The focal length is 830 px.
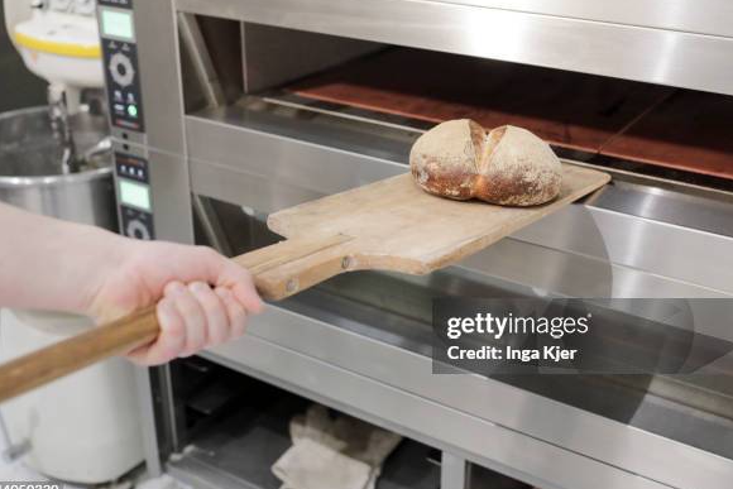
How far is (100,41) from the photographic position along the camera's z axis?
1173mm

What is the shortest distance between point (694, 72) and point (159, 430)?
105 cm

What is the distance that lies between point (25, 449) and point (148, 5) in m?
0.86

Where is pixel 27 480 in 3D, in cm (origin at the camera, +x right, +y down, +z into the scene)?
(-62, 43, 151)

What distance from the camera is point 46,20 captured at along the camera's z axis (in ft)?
4.69

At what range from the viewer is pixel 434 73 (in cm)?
122

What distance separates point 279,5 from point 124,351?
54cm

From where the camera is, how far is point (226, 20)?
113 cm

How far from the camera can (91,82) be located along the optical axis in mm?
1416

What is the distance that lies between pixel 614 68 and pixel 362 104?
15.7 inches

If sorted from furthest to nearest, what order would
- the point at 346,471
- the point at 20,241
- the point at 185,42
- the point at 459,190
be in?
the point at 346,471
the point at 185,42
the point at 459,190
the point at 20,241

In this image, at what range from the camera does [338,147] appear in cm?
99

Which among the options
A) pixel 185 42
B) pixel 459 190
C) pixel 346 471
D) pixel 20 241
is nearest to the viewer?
pixel 20 241

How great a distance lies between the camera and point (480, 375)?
38.2 inches

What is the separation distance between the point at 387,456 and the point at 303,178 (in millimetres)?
552

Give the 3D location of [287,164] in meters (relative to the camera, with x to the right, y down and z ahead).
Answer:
(-0.10, -0.10, 1.04)

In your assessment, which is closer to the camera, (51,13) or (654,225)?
(654,225)

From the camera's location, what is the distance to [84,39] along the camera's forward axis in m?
1.36

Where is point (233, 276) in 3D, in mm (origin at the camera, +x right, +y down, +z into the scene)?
(-102, 24, 635)

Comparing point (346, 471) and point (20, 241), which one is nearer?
point (20, 241)

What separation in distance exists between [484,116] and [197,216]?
433 mm

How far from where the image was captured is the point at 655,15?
0.75 meters

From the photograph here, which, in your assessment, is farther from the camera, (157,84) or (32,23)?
(32,23)
